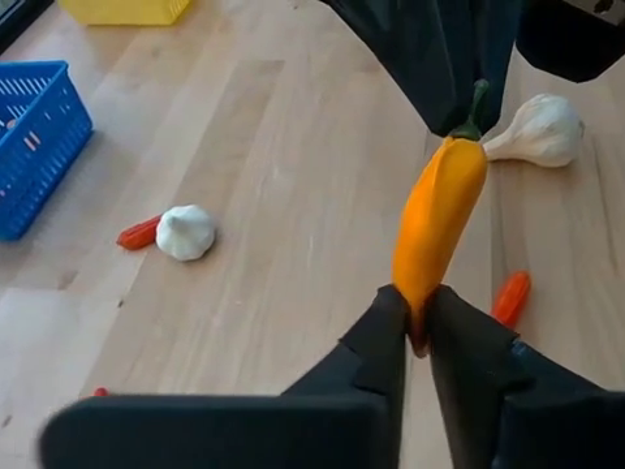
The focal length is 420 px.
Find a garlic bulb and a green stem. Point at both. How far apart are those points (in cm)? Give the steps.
Garlic bulb: at (542, 137), depth: about 26.7 cm
Green stem: at (466, 132), depth: about 9.6 cm
Offset across the image: about 9.5 cm
Depth offset = 26.7 - 9.6 = 17.1 cm
Straight-line distance = sqrt(offset across the image^2 + depth offset^2) = sqrt(9.5^2 + 17.1^2) = 19.6 cm
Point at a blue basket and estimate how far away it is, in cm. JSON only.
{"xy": [24, 93], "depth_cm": 36.3}
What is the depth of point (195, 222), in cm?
27.4
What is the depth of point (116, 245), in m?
0.301
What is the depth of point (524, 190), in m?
0.287
